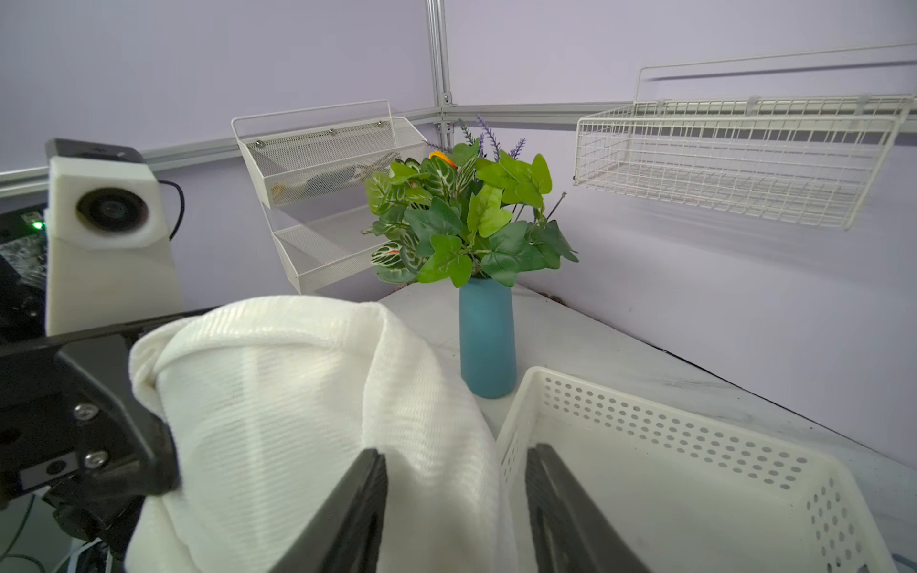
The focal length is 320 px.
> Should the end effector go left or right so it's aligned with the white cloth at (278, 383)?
To bring the tool in line with the white cloth at (278, 383), nudge it left.
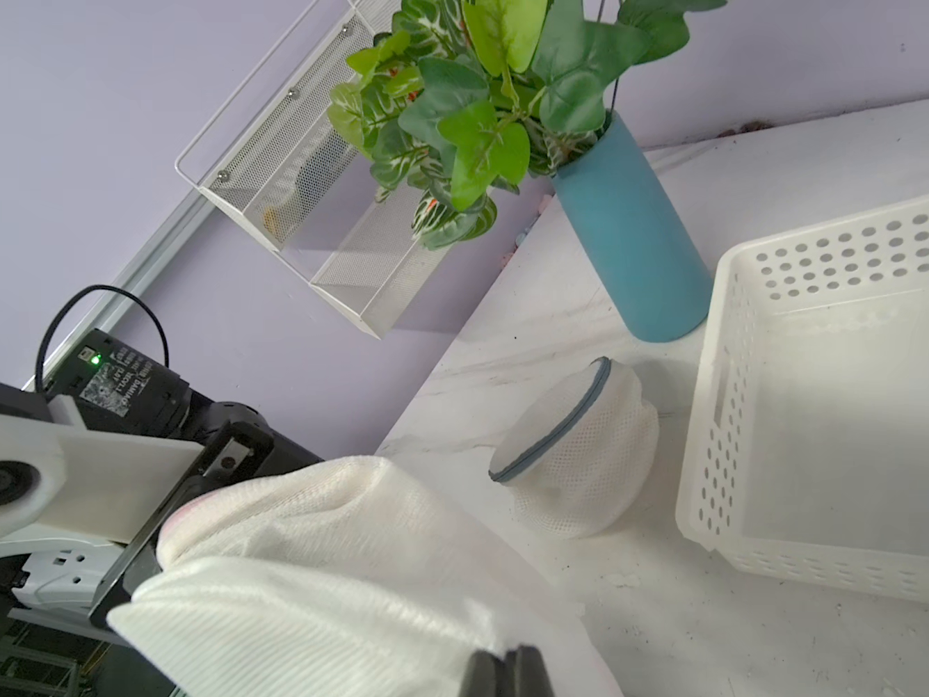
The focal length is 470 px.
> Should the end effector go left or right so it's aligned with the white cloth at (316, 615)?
To bring the tool in line with the white cloth at (316, 615), nudge it left.
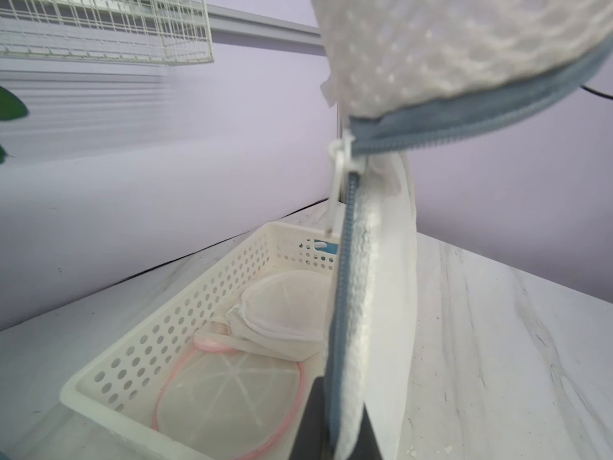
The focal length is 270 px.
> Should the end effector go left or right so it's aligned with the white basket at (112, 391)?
To bring the tool in line with the white basket at (112, 391), nudge it left.
